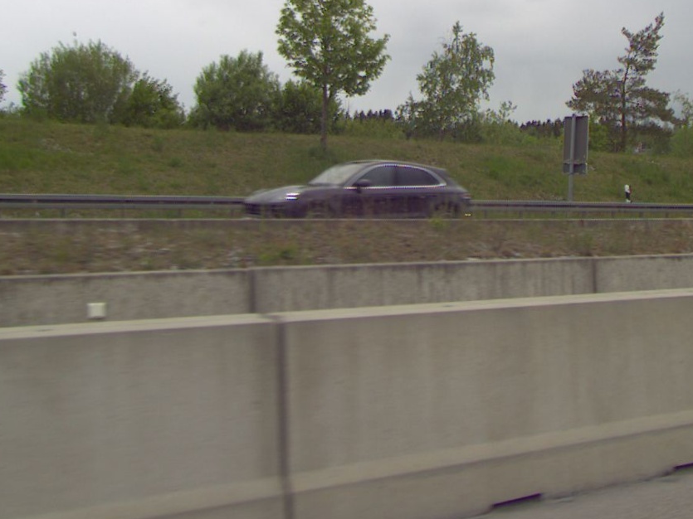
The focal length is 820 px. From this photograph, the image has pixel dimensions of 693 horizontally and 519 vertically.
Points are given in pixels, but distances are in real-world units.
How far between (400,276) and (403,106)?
34.1m

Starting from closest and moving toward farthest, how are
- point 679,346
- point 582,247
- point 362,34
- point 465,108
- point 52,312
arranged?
point 679,346 < point 52,312 < point 582,247 < point 362,34 < point 465,108

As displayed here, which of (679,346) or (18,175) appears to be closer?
(679,346)

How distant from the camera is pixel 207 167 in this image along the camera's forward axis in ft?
86.9

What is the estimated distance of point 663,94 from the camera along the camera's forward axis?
44.2m

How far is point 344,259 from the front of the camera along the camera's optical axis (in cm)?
705

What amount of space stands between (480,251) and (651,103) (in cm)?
4134

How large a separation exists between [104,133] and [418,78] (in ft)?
58.1

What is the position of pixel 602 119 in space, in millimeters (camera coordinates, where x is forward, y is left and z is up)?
(48653, -15542, 8144)

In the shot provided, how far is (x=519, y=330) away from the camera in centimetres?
392

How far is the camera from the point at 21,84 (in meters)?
31.8

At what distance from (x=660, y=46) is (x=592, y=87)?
4.48 metres

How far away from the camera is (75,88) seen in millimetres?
31490

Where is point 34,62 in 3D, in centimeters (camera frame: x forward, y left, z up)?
(3150, 1201, 731)

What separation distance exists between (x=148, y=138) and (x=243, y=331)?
22.8 metres

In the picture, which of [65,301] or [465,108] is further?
[465,108]

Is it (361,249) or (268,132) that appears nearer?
(361,249)

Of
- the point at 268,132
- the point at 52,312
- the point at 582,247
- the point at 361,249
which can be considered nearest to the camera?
the point at 52,312

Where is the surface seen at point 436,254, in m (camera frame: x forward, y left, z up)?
(7.51, -0.84, 0.05)

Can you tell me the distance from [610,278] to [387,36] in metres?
22.4

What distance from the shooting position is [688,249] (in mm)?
9256

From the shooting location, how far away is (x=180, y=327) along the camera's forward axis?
5.82 metres

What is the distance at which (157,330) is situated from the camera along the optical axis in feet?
18.8
